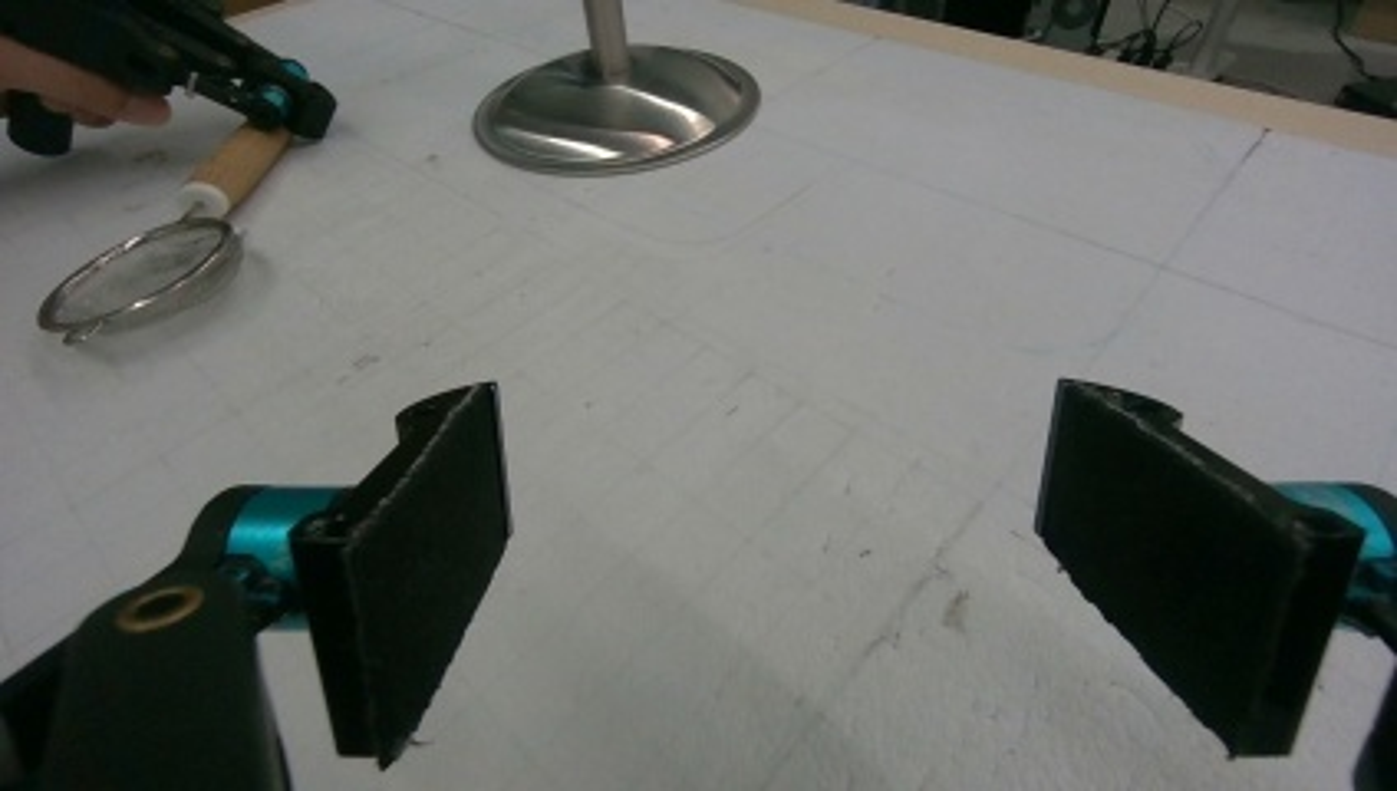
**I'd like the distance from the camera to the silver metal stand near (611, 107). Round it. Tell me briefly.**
Approximately 0.35 m.

